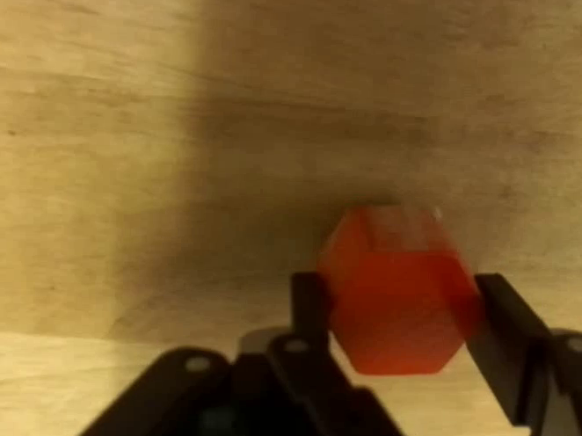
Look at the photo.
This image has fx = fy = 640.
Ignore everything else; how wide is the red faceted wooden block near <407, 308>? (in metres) 0.033 metres.
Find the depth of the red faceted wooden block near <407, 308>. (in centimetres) 14.8 centimetres.
